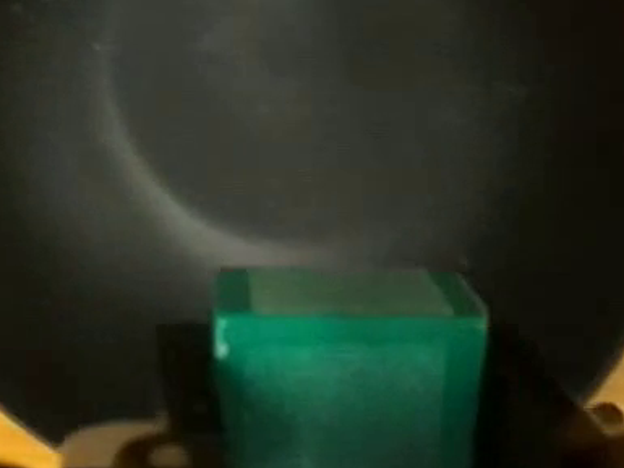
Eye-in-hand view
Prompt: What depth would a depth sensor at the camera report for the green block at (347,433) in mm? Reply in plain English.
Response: Roughly 152 mm from the viewpoint.

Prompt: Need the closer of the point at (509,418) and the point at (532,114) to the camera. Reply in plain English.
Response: Looks like the point at (509,418).

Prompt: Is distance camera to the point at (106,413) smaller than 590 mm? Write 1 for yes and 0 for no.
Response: 1

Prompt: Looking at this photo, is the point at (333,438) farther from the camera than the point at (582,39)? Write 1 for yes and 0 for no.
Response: 0

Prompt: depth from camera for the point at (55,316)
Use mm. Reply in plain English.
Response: Looks like 296 mm.

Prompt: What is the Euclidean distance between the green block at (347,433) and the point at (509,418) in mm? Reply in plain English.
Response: They're about 20 mm apart.

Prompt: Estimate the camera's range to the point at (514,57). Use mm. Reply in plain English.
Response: It's 264 mm away.

